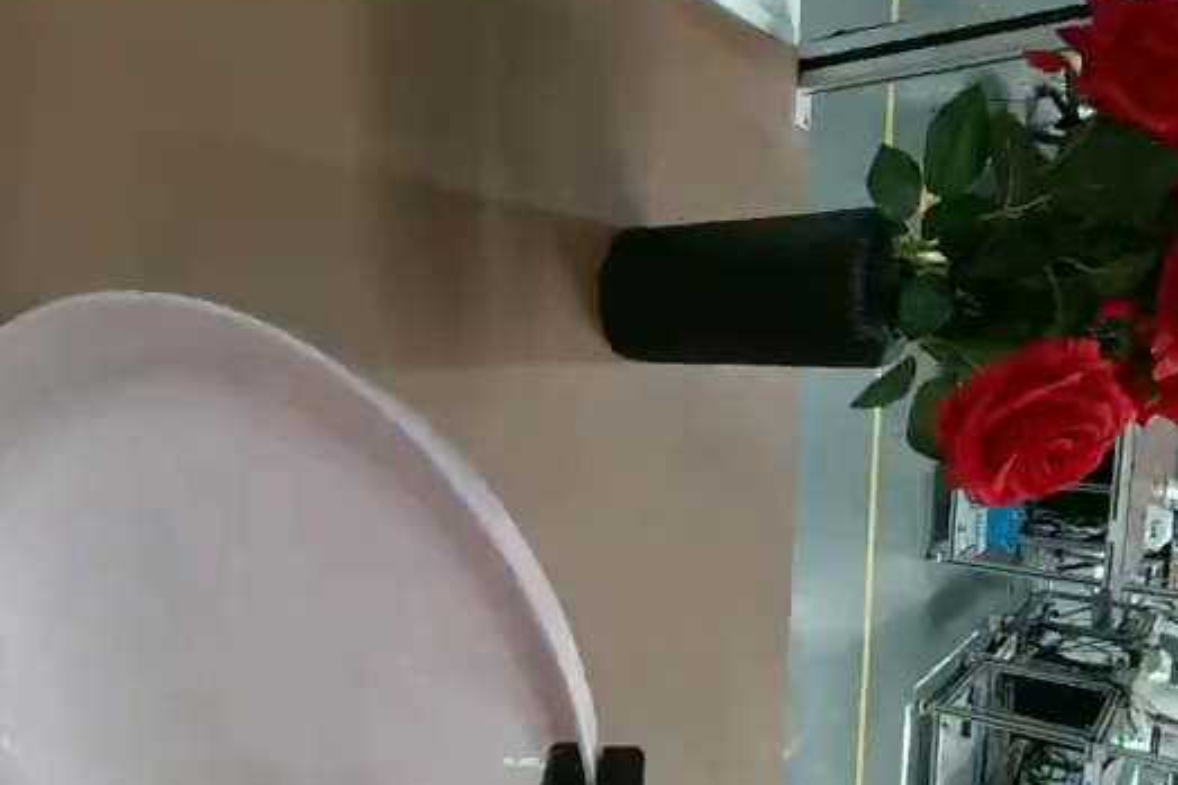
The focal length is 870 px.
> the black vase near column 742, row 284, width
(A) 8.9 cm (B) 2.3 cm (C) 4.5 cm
(A)
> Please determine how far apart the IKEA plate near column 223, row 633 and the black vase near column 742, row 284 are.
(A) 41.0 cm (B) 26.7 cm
(A)
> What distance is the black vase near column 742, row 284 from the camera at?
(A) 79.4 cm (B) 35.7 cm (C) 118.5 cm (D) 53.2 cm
(D)
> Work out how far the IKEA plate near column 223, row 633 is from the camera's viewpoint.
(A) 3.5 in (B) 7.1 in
(B)
